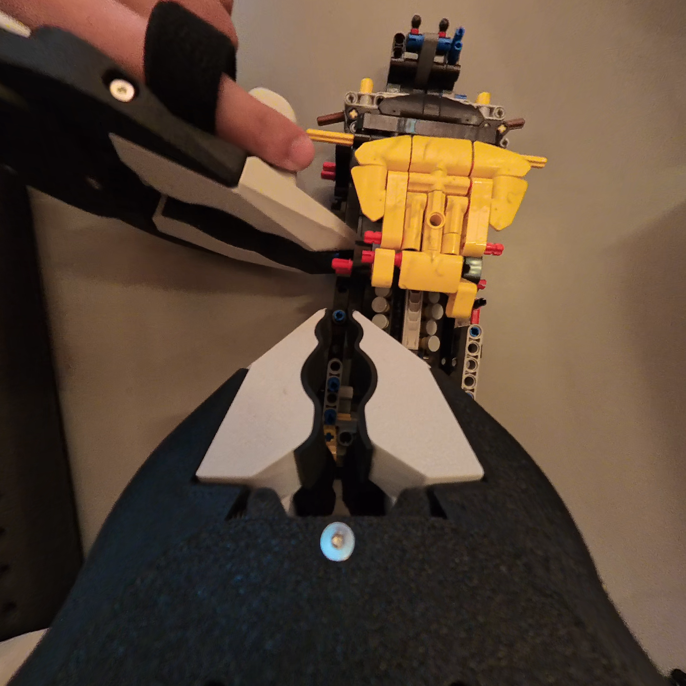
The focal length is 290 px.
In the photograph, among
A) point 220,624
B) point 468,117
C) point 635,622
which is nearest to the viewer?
point 220,624

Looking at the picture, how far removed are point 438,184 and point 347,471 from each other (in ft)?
0.53

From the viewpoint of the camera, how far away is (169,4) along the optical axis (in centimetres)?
8.4

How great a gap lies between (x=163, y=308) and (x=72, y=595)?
17.5cm

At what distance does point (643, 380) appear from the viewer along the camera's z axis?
17.7 centimetres

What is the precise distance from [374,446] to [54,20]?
0.15 m

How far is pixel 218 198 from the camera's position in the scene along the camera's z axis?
4.53 inches

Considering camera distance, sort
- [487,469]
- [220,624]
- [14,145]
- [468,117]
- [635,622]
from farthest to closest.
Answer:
1. [635,622]
2. [468,117]
3. [14,145]
4. [487,469]
5. [220,624]

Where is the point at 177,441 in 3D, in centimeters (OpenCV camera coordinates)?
(-4.1, 2.4, 7.2)

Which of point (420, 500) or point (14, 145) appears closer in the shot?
point (420, 500)

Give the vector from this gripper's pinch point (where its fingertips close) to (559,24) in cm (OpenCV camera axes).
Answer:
(13.8, -18.6, 3.0)

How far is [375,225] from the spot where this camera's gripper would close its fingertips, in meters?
0.05

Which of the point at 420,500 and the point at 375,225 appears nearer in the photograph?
the point at 420,500

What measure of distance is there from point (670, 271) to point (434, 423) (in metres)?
0.21

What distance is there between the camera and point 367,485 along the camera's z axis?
0.18 meters

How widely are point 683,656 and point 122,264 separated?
0.43 m

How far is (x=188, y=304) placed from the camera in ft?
0.62

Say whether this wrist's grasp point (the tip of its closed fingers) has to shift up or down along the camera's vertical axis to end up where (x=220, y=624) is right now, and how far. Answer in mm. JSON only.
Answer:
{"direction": "down", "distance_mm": 55}

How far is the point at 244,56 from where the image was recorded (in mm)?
191

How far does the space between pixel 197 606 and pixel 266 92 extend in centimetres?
17.0

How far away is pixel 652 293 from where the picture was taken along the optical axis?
0.581ft

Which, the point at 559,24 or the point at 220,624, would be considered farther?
the point at 559,24

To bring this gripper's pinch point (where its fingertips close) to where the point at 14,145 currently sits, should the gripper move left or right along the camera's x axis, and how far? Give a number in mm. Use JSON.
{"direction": "left", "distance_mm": 120}

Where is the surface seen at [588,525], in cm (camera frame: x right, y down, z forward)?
(15.0, 11.2, 17.6)

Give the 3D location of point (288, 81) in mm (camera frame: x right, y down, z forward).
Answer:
(-36, -172, 190)

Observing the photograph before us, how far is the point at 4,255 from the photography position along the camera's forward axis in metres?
0.18

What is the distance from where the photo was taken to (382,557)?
0.156ft
